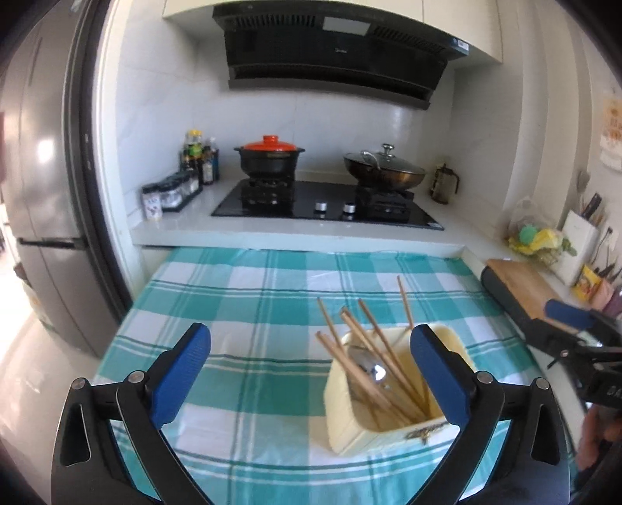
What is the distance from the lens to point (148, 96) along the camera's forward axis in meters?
0.516

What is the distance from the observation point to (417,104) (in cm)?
83.8

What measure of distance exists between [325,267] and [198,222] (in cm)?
37.9

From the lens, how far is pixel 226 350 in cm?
36.1

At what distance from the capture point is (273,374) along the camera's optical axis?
33.3cm

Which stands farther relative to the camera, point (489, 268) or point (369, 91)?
point (369, 91)

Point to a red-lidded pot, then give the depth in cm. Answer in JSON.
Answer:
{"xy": [271, 157], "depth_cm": 72.7}

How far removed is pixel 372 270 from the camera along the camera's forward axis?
0.591 meters

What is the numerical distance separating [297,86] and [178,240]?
0.758m

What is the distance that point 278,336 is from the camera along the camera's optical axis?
15.68 inches

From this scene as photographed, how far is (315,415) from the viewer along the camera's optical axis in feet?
0.919

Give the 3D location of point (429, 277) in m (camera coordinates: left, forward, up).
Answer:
(-0.320, 0.583, -0.054)

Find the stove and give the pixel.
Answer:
(327, 202)

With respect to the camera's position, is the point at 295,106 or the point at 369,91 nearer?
the point at 369,91

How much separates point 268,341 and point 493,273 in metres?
0.586

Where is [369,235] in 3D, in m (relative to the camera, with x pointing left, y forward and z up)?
(-0.163, 0.637, 0.059)

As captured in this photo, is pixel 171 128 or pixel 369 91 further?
pixel 369 91

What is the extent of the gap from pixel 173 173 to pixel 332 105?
0.746m

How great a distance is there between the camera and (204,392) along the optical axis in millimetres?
289
